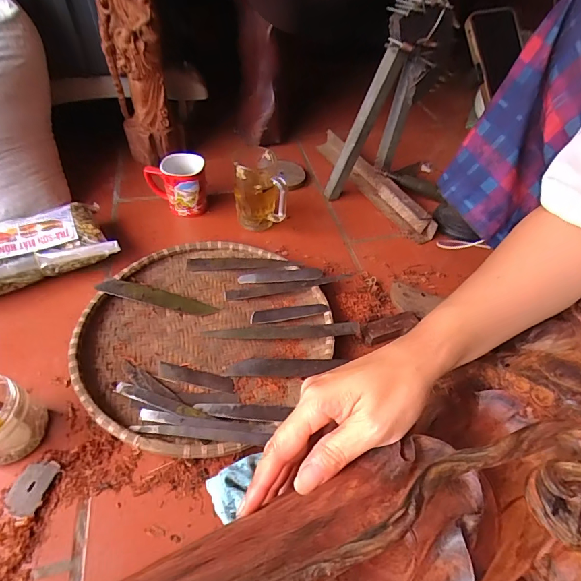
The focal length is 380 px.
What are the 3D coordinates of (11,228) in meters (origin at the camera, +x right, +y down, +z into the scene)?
(-0.420, -0.093, 0.574)

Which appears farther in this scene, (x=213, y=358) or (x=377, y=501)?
(x=213, y=358)

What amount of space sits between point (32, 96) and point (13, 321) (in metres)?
0.396

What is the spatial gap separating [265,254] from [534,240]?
403 millimetres

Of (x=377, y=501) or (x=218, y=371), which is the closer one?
(x=377, y=501)

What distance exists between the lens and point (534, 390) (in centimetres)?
27.0

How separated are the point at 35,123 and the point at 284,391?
2.071 feet

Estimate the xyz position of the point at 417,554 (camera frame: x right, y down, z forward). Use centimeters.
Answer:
(6.5, 13.5, 19.6)

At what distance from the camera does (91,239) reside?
0.591 meters

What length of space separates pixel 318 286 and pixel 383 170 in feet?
1.070

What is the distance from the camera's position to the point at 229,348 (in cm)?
53.2

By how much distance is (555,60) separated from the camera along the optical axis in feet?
1.170

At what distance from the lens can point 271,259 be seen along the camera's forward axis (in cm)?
62.9

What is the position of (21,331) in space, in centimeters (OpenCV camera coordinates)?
(-37.9, 5.7, 53.6)

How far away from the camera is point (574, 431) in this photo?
0.758ft

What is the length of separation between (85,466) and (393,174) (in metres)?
0.690

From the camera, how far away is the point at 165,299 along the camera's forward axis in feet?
1.859

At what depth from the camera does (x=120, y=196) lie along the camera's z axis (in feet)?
2.483

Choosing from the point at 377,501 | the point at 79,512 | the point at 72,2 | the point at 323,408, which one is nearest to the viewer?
the point at 377,501

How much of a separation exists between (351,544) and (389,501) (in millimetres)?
43

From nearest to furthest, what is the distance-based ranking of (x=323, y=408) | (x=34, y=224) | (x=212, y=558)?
(x=212, y=558) → (x=323, y=408) → (x=34, y=224)

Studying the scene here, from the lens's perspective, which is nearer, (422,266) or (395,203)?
(422,266)

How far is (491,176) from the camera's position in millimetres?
412
